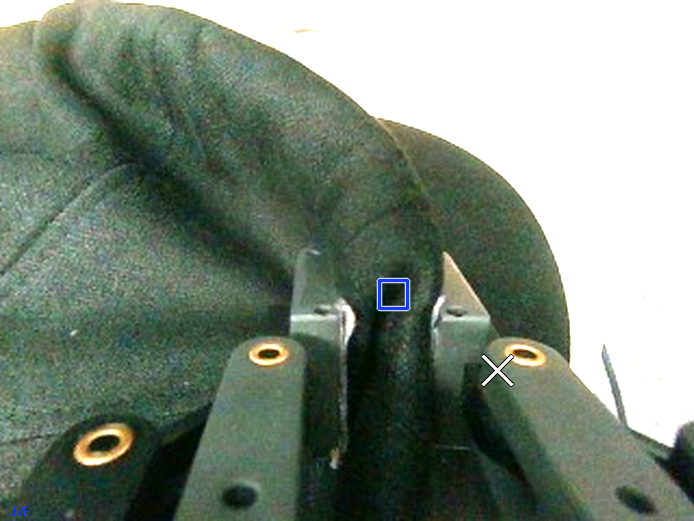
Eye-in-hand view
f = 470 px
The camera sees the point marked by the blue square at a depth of 8.9 centimetres.
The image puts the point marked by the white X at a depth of 7.3 centimetres.
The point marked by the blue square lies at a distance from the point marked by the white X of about 2.4 centimetres.
